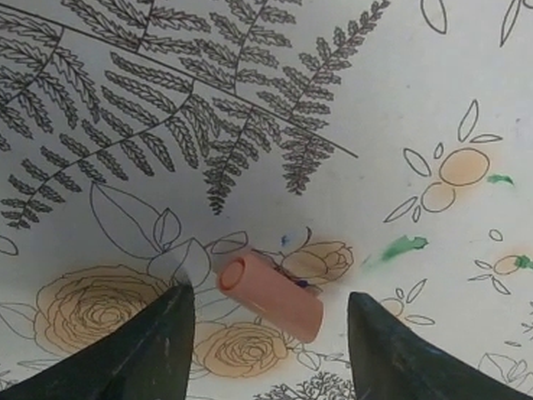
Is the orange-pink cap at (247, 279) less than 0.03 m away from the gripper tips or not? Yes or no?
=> yes
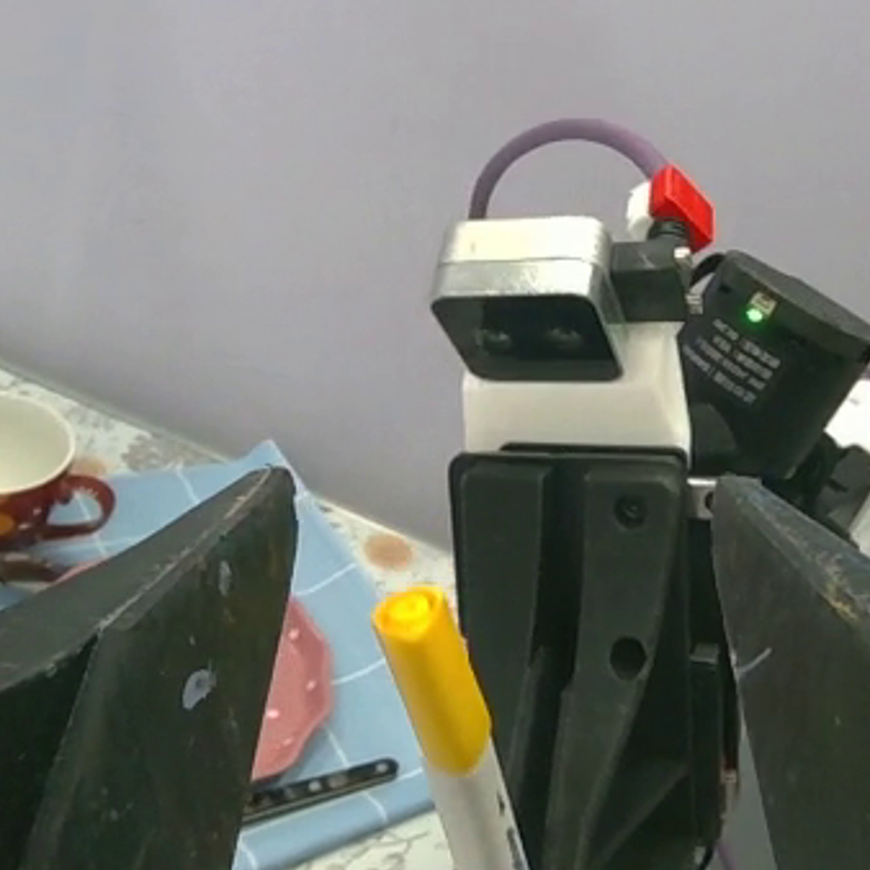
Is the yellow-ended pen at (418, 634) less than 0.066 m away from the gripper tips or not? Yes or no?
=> yes
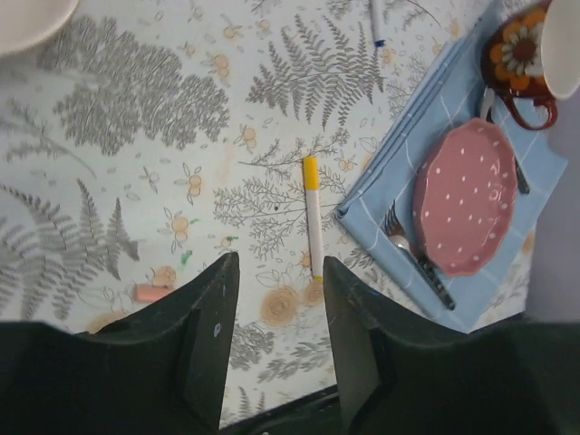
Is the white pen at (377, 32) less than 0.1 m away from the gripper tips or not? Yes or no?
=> no
